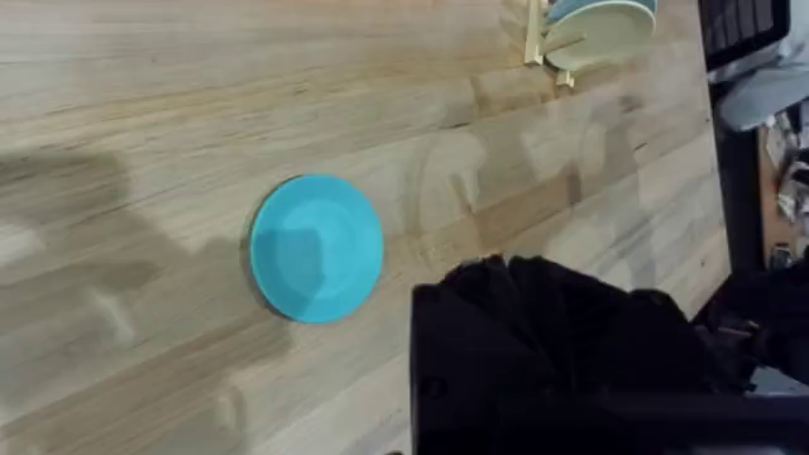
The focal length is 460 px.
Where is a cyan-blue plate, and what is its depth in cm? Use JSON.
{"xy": [316, 231], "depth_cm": 36.1}
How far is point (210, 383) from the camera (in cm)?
31.2
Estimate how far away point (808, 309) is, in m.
1.377
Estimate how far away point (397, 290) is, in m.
0.415
